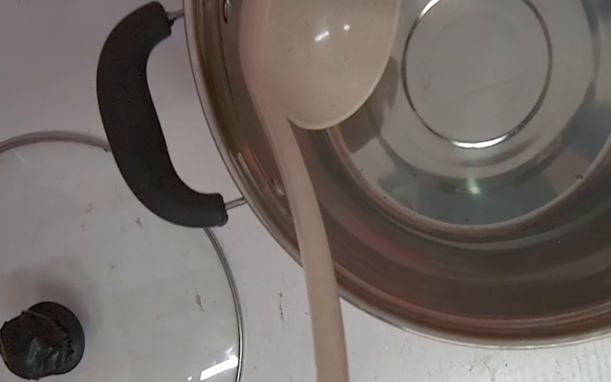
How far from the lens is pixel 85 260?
14.23 inches

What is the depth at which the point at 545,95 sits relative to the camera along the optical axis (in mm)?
311

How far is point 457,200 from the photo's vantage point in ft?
1.038

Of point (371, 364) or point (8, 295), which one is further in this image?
point (8, 295)

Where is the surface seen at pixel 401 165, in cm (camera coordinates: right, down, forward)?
(6.2, -1.3, 32.3)

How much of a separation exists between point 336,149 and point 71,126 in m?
0.178

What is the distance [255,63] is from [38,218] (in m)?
0.236

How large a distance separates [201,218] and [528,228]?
20.2cm

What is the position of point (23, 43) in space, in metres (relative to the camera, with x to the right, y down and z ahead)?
(-0.182, -0.085, 0.371)

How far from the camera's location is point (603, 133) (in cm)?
30.5

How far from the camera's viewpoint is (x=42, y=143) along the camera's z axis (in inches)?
14.48

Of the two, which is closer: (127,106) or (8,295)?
(127,106)

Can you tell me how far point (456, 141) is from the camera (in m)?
0.319

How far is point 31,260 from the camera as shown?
1.211ft

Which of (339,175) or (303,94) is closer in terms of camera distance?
(303,94)

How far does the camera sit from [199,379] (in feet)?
1.133

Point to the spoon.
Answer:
(322, 277)

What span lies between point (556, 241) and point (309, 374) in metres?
0.175
